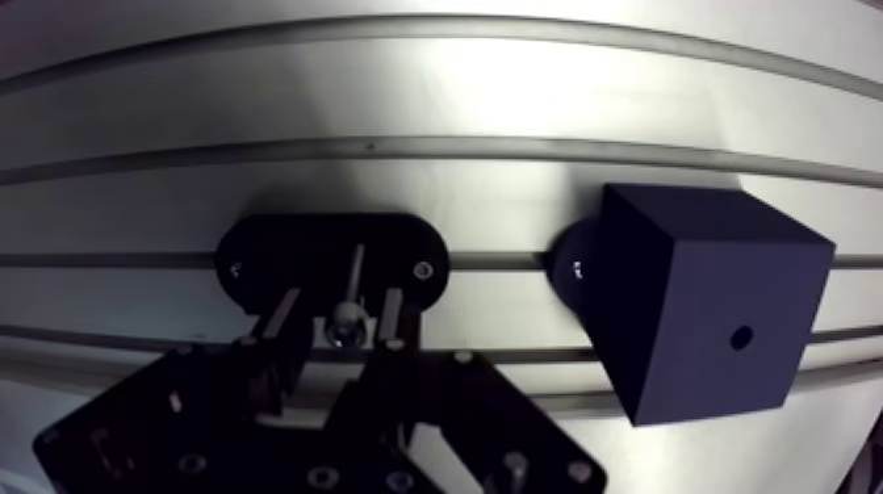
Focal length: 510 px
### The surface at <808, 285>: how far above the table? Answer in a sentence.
Its height is 70 mm.

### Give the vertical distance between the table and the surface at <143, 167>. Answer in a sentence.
It's 0 mm up.

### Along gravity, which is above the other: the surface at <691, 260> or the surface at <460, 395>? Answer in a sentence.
The surface at <460, 395> is higher.

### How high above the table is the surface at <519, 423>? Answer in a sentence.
It's 120 mm up.

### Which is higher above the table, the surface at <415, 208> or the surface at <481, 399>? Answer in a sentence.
It's the surface at <481, 399>.

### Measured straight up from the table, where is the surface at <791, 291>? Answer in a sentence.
Its height is 70 mm.

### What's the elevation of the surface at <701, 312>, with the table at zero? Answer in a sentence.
It's 69 mm up.

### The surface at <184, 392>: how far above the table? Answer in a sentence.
It's 109 mm up.

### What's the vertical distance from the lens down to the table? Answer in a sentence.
It's 204 mm up.

